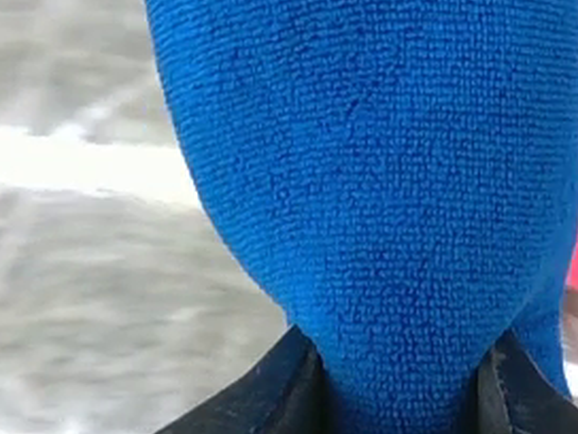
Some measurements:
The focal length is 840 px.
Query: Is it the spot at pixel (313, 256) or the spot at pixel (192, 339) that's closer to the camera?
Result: the spot at pixel (313, 256)
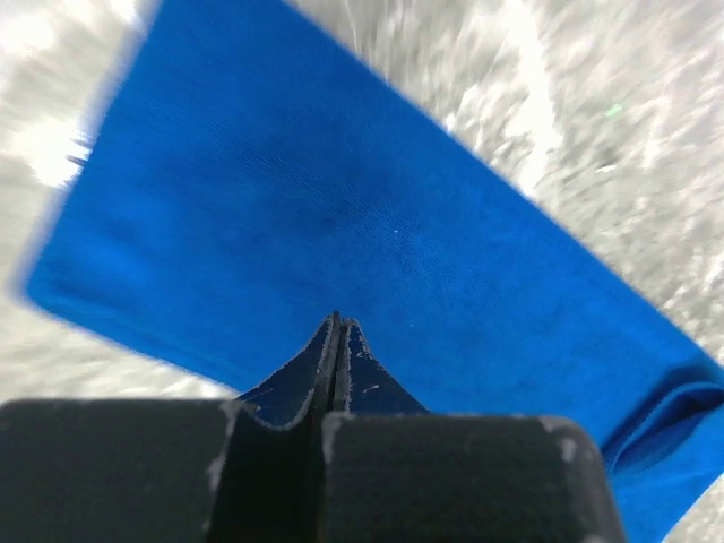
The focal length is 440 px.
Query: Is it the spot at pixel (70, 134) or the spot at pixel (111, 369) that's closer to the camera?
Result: the spot at pixel (70, 134)
